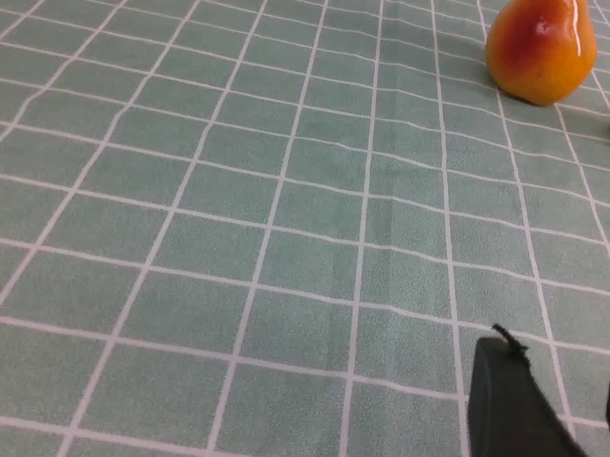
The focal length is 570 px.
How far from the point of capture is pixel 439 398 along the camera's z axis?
0.785 feet

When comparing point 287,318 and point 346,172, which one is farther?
point 346,172

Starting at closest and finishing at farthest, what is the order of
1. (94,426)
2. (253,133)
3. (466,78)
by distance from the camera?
1. (94,426)
2. (253,133)
3. (466,78)

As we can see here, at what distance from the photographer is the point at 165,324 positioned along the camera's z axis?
0.247 meters

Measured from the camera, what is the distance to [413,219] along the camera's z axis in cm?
31.6

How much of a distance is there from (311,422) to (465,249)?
0.133m

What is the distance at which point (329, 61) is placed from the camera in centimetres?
42.4

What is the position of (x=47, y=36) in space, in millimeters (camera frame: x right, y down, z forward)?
(-167, -125, 390)

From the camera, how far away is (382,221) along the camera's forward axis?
31.1 centimetres

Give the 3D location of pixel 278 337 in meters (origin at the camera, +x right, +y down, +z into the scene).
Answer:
(-0.011, 0.047, 0.249)

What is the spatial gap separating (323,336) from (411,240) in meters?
0.081

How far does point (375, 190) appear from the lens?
12.92 inches

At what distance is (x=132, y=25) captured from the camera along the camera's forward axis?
1.359 feet

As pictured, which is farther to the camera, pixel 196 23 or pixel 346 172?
pixel 196 23

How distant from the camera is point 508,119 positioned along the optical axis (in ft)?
1.337

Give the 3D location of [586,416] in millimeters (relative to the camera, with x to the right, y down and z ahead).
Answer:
(123, 82, 243)

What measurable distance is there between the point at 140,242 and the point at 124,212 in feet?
0.070

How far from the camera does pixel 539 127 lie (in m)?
0.408

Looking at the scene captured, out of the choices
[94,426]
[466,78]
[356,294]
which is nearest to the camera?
[94,426]

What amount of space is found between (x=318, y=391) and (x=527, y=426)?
157mm

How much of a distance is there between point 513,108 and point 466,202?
12.8 cm

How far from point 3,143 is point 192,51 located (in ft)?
0.470

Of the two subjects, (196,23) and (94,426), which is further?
(196,23)
